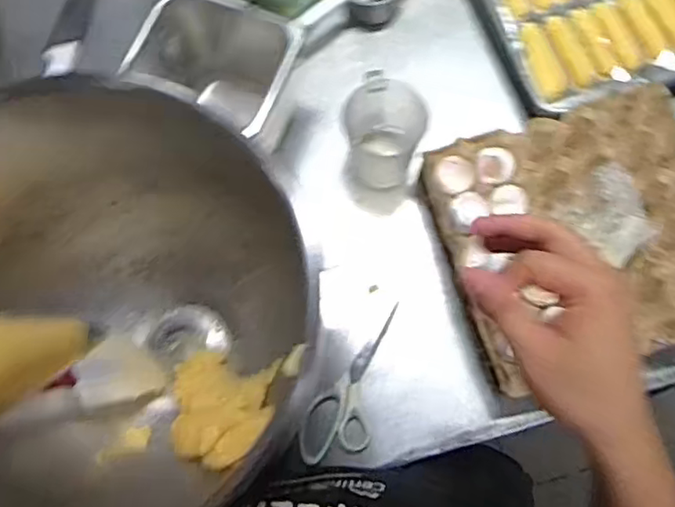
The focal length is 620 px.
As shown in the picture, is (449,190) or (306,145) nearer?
(449,190)

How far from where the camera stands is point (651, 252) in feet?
2.211

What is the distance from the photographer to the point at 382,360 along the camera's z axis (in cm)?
71.3

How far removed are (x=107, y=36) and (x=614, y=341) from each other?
752 mm

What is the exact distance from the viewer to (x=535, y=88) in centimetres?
76.3

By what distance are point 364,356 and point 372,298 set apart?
7.1 centimetres

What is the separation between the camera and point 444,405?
695 mm

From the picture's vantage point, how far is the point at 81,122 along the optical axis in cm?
56.9

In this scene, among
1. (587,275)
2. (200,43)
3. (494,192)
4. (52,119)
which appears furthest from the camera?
(200,43)

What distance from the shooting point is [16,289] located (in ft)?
2.091

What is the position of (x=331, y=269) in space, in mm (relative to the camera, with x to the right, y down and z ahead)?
(-7, 19, 749)

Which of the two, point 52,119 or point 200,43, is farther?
point 200,43

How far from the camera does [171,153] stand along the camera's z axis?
63.7 centimetres

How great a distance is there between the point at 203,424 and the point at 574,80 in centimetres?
58.9

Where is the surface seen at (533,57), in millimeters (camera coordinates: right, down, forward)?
(244, -244, 770)

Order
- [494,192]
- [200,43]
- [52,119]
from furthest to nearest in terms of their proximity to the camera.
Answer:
[200,43], [494,192], [52,119]

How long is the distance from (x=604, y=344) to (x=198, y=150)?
44.6 cm

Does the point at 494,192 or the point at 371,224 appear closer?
the point at 494,192

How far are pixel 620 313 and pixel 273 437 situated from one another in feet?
0.727

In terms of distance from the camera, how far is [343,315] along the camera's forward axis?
29.24 inches

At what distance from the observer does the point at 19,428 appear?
0.626 metres

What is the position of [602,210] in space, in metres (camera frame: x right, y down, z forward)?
(0.280, -0.045, 0.651)

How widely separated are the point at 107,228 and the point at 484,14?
1.786 feet
